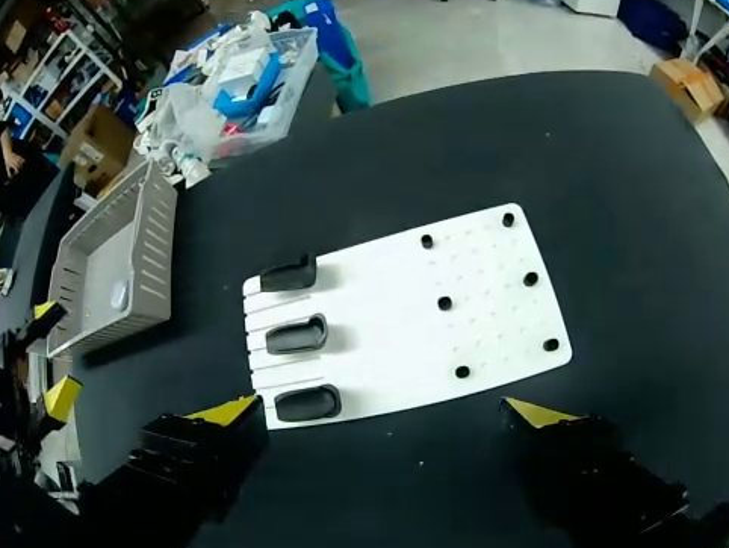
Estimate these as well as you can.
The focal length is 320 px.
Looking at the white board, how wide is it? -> Roughly 15.9 cm
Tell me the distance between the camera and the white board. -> Roughly 27.5 cm
